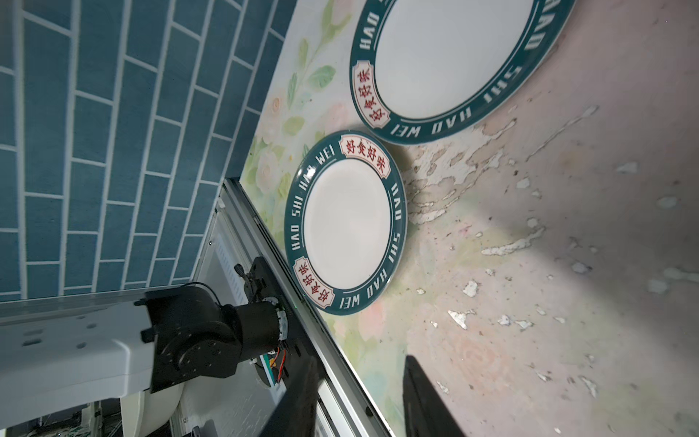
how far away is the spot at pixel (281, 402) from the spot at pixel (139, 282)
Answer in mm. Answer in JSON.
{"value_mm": 633}
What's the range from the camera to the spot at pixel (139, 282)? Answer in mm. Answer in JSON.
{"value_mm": 523}
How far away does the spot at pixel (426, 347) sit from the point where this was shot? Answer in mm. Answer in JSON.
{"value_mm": 206}
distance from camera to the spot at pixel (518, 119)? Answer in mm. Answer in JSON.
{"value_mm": 169}
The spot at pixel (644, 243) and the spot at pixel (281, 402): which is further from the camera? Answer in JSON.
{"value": "spot at pixel (644, 243)"}
